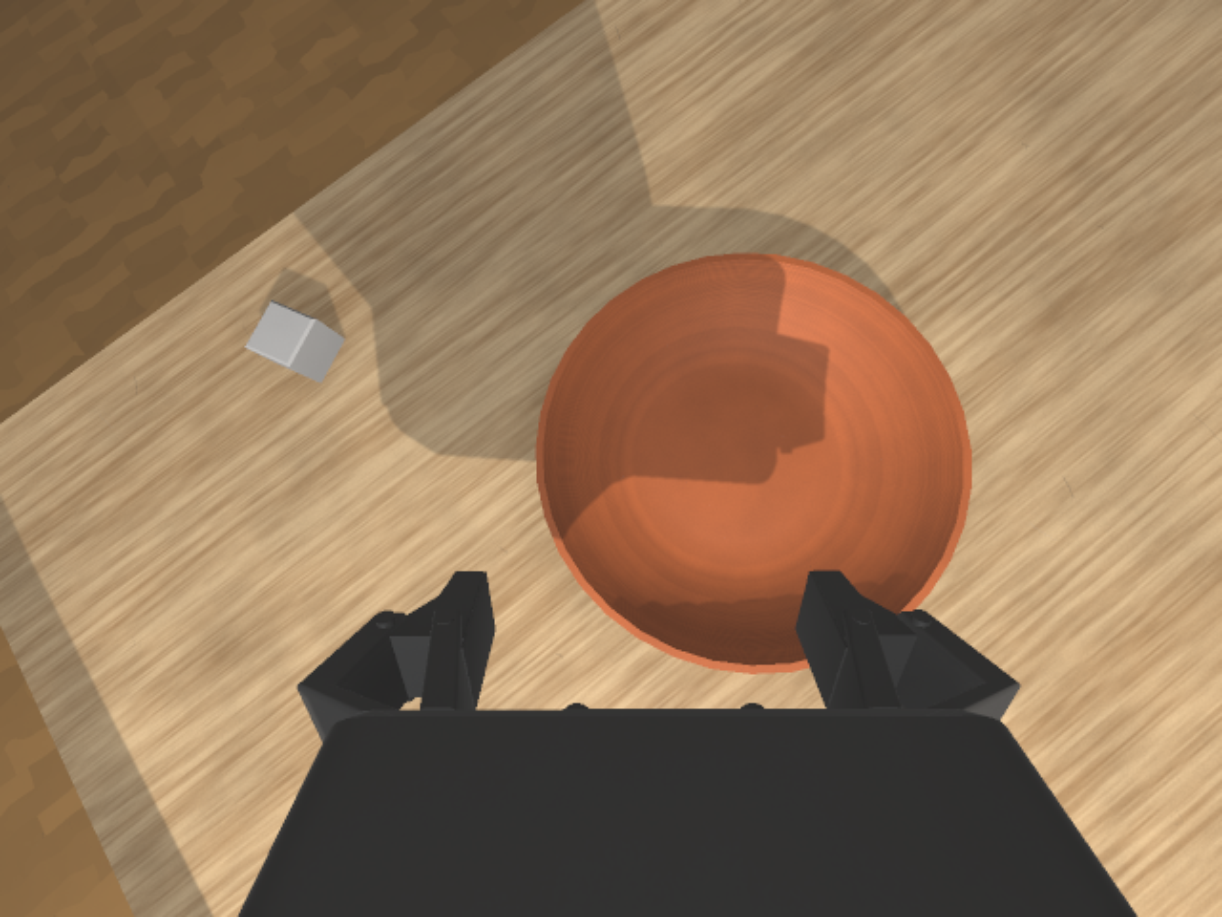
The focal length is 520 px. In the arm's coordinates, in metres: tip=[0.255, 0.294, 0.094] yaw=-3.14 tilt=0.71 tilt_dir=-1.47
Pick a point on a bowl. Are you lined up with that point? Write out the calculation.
Bowl: pixel (749, 455)
Going straight down, the gripper lands at: (649, 587)
Gap right in the image ≈ 0.045 m
Gap up in the image ≈ 0.057 m
Image right, in the arm's axes = (cos(yaw), sin(yaw)) = (cos(-3.14), sin(-3.14)) = (-1.000, -0.002)
Image up, in the arm's axes = (-sin(yaw), cos(yaw)) = (0.002, -1.000)
Move = gap right * image right + gap up * image up = 0.045 * (-1.000, -0.002) + 0.057 * (0.002, -1.000) = (-0.045, -0.057) m
Target = tip + move = (0.255, 0.294) + (-0.045, -0.057) = (0.210, 0.237) m
Distance to move = sqrt((-0.045)^2 + (-0.057)^2) = 0.073 m
Lined up (within 0.02 m)? 0.073 >= 0.02, so no
